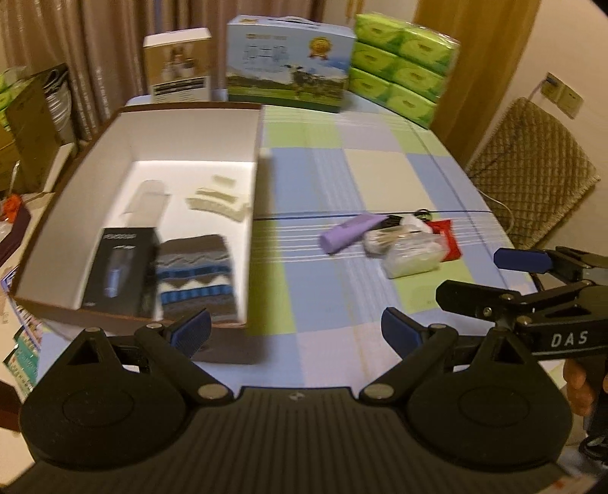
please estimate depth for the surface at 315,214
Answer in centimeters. 43 cm
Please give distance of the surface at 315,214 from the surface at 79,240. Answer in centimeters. 35 cm
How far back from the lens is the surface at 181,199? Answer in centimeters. 41 cm
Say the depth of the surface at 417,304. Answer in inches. 14 in
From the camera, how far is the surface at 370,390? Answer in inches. 2 in
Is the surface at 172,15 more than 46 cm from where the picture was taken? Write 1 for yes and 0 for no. 1
